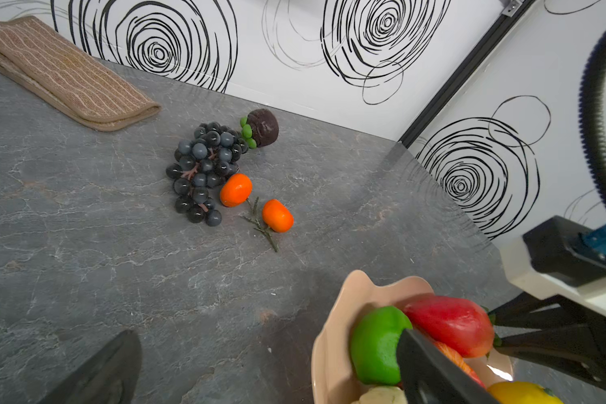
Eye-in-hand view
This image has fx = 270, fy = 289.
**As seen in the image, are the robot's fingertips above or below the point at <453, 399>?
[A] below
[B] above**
[B]

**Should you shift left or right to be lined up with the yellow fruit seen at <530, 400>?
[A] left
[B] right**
[B]

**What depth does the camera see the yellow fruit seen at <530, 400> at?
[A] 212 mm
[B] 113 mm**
[A]

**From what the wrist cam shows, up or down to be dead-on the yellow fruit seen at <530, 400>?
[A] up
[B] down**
[B]

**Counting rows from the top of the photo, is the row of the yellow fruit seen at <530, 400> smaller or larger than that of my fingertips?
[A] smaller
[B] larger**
[B]

